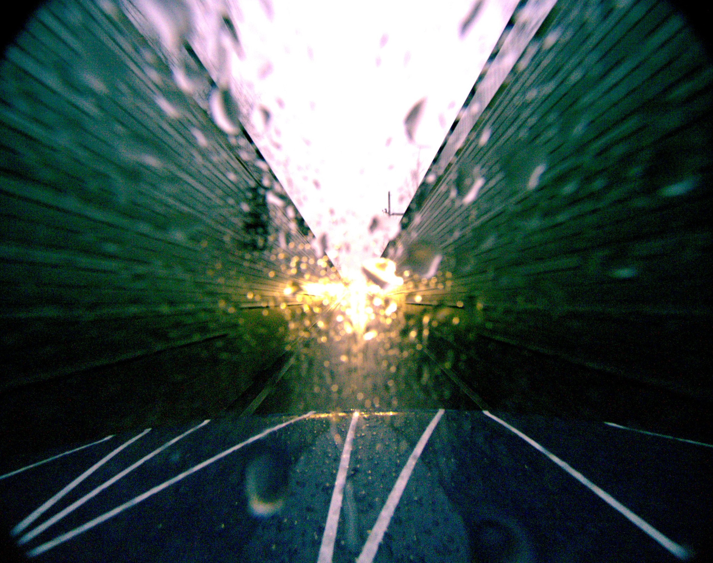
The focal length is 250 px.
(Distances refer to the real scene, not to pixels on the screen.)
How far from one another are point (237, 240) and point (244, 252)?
0.31 metres

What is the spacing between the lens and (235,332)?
5377 millimetres

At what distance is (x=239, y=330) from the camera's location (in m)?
5.54

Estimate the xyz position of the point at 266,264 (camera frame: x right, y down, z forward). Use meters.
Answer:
(-2.66, -0.57, 7.27)

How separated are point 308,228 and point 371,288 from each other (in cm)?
2568

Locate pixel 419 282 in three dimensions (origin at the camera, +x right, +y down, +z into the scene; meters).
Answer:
(2.21, -0.08, 8.99)

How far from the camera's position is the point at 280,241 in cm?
860

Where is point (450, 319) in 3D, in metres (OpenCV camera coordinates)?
(2.22, 0.85, 5.99)

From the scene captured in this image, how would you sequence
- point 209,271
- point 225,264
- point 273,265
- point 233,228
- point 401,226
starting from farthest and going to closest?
1. point 401,226
2. point 273,265
3. point 233,228
4. point 225,264
5. point 209,271

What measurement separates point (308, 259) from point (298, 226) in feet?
6.24

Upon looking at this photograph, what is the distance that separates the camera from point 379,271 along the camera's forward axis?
85.1ft

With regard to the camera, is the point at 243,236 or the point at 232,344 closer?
the point at 232,344

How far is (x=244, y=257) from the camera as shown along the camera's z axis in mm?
5659

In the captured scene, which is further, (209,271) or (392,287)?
(392,287)

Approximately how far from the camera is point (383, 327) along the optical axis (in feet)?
29.6

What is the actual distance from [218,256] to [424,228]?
19.7ft

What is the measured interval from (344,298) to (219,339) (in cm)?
1993

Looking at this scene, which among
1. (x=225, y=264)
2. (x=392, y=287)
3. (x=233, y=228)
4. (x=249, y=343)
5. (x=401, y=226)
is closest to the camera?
(x=225, y=264)

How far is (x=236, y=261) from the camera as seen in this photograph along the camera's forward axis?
5453mm

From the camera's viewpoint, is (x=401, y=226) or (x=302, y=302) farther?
(x=401, y=226)

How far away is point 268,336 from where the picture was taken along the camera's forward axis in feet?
24.3

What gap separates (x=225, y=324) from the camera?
196 inches

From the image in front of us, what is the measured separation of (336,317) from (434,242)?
652cm
